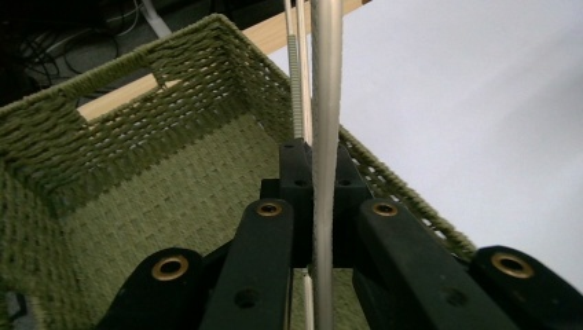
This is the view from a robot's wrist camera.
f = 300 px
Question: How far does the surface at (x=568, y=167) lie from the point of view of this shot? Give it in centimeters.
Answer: 34.1 centimeters

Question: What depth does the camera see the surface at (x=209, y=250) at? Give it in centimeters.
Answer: 29.9 centimeters

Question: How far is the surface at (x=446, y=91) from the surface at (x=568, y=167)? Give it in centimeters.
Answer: 16.2 centimeters

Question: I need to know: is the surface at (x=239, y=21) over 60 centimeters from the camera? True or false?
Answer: true

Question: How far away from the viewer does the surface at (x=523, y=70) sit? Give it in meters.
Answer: 0.422 meters

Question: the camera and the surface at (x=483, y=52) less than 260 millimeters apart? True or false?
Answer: false

